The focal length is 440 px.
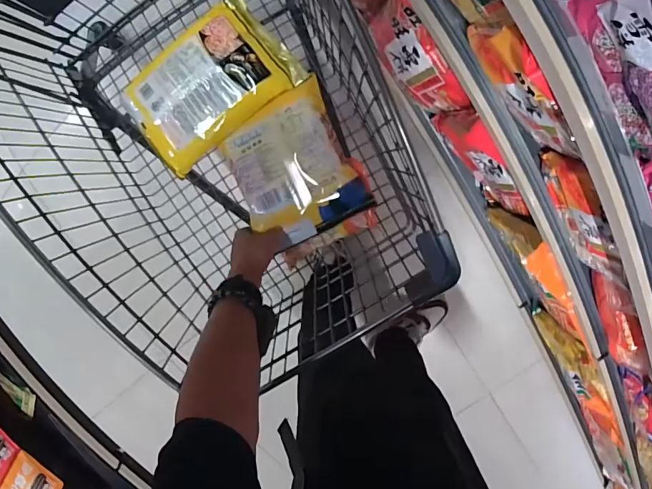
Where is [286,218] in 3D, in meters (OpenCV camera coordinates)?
(-0.060, -0.039, 0.655)

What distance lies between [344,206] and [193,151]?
0.26 meters

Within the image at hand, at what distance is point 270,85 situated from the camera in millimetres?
655

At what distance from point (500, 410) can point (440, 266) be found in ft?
3.72

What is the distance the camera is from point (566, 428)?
146.7cm

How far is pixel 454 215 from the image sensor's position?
1184 millimetres

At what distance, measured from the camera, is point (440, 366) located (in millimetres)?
1263

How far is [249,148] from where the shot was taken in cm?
65.9

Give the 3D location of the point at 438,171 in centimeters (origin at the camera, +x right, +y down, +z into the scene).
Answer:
(28.4, -19.1, 110.1)

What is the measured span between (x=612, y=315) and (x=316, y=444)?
0.60 m

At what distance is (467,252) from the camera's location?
124.4cm

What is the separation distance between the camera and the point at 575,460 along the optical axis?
1540 mm

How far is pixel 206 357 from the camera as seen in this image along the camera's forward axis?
370 mm

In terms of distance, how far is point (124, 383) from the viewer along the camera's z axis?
5.060 feet

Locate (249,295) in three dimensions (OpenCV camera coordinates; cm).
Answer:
(-8.6, 5.6, 49.2)
